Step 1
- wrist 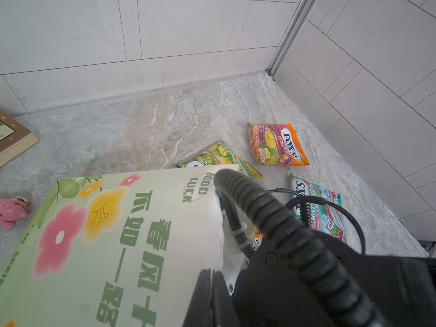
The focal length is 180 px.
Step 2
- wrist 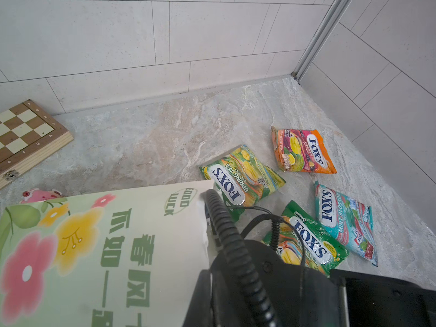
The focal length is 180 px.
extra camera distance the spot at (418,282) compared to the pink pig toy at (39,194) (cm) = 12
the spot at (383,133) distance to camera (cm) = 59
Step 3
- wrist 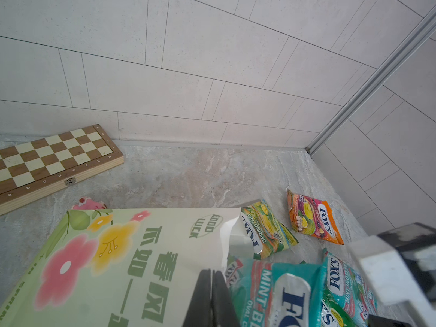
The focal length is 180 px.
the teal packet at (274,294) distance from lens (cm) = 17
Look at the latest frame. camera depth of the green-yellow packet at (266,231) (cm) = 45
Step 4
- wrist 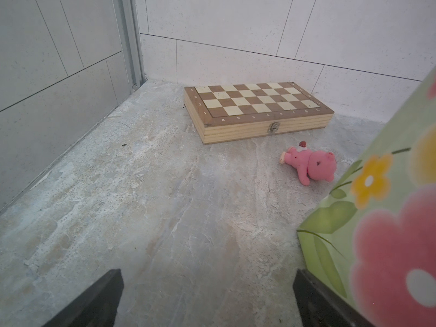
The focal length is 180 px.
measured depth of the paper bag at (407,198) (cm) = 9
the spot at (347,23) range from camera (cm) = 35
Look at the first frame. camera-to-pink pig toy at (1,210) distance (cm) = 26
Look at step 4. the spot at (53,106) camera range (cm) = 26
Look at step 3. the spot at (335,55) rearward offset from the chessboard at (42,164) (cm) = 21
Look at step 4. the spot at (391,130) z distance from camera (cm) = 11
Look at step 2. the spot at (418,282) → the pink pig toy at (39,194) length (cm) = 78
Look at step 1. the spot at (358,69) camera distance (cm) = 58
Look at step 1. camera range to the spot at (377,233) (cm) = 49
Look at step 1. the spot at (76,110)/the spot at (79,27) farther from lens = spot at (76,110)
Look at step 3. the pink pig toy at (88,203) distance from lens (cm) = 34
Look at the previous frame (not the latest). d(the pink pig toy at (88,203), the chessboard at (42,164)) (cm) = 13
